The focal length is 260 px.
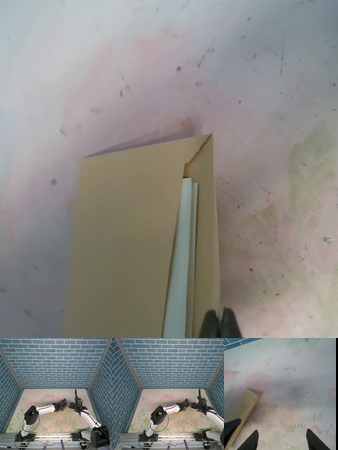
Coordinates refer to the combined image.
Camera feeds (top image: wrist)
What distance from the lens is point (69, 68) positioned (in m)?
0.239

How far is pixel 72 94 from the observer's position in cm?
23.1

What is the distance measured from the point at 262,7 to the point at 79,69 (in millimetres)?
152

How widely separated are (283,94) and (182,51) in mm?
83

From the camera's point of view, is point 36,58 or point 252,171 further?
point 36,58

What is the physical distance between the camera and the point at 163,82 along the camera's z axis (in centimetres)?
20.3

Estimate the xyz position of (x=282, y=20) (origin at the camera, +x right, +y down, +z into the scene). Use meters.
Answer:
(0.083, -0.100, 0.178)

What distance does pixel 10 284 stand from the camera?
214 mm

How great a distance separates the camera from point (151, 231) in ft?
0.586

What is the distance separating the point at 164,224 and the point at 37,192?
0.106 meters

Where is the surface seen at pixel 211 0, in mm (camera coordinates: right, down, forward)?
(34, -123, 204)

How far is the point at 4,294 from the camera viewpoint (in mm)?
214

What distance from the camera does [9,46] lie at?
0.882 feet

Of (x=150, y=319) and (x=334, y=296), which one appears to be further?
(x=150, y=319)

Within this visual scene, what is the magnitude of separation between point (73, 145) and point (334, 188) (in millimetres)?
188

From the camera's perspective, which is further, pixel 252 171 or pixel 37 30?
pixel 37 30

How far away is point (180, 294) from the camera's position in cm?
16.2
